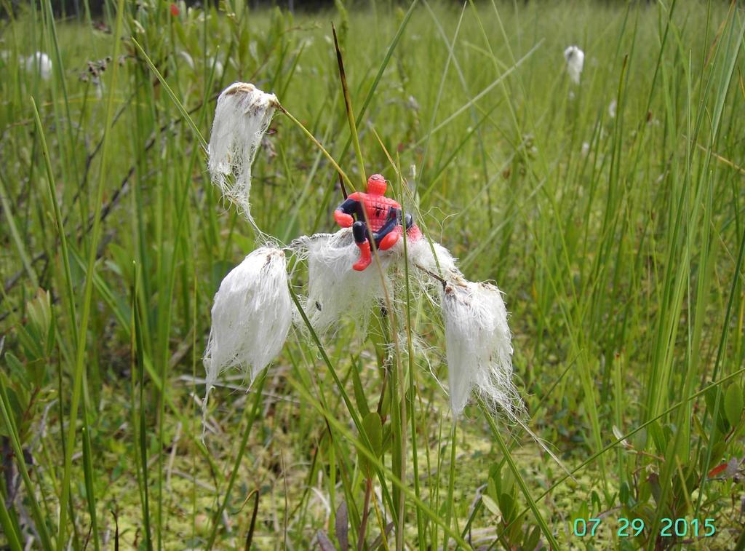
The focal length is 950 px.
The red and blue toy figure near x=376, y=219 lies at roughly 26.3 centimeters from the camera.
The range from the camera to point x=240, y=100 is 26.1 centimeters.
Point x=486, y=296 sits 24.9 centimeters from the camera.
